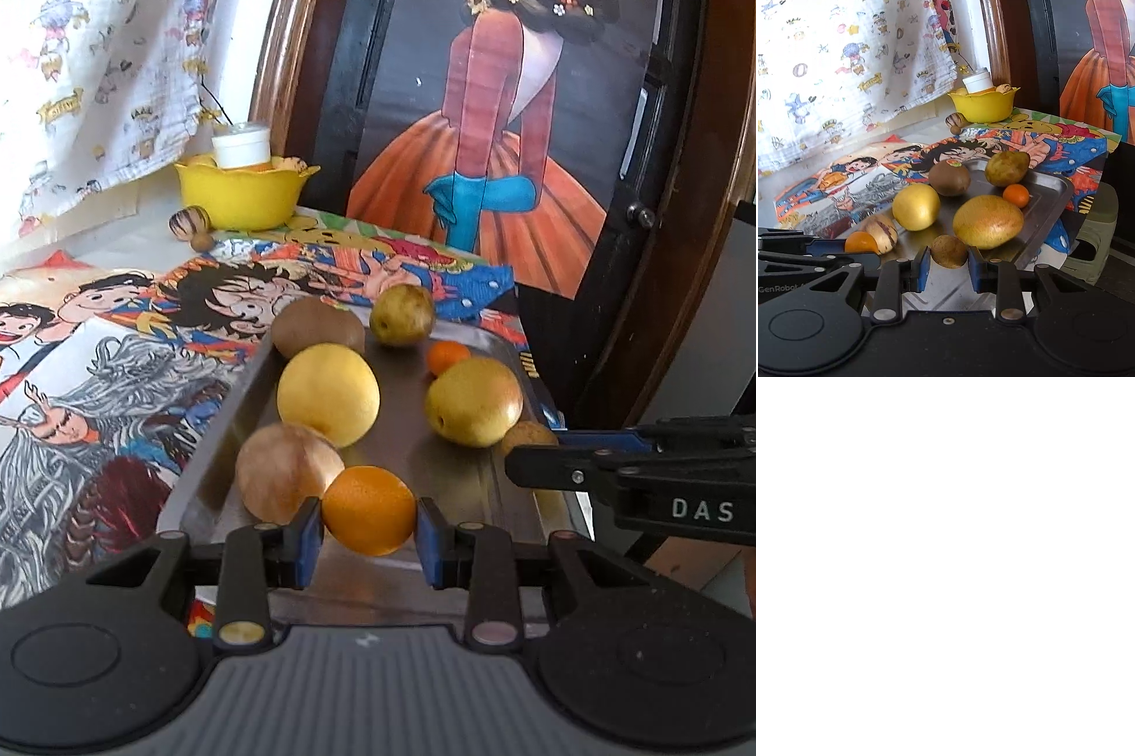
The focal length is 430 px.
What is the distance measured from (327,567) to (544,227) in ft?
3.170

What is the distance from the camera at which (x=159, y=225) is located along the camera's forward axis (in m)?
0.549

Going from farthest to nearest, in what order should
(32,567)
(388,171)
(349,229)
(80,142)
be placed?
(388,171)
(349,229)
(80,142)
(32,567)

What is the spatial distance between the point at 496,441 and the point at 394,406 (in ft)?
0.247

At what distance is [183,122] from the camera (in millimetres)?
486

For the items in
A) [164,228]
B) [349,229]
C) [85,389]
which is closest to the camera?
[85,389]

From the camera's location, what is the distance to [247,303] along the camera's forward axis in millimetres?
385

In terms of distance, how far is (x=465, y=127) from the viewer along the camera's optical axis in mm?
822

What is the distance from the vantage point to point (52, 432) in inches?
7.52

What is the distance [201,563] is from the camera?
0.086m

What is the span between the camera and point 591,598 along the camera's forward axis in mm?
62

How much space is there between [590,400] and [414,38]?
3.303 ft

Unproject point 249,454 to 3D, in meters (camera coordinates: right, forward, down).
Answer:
(-0.056, 0.182, 0.034)

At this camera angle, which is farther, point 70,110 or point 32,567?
point 70,110

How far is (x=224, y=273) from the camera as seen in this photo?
0.436 m

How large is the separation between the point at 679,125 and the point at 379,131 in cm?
76.5

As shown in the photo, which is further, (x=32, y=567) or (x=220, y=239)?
(x=220, y=239)

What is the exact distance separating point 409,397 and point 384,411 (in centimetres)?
2.8

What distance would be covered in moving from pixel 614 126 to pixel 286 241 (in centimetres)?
81.8

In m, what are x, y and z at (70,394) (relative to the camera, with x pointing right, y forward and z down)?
(-0.192, 0.220, 0.008)

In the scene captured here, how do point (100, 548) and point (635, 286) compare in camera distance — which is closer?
point (100, 548)

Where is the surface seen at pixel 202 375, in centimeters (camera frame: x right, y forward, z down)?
(-11.8, 27.3, -0.3)

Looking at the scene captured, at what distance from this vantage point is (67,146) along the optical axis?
0.296 metres
